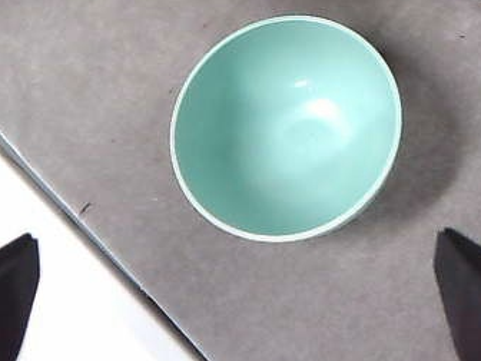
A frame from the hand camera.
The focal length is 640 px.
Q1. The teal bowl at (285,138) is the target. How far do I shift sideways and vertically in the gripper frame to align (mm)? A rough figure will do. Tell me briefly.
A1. You'd move 27 millimetres to the right and 84 millimetres down.

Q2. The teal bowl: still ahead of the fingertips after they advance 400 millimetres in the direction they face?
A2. No

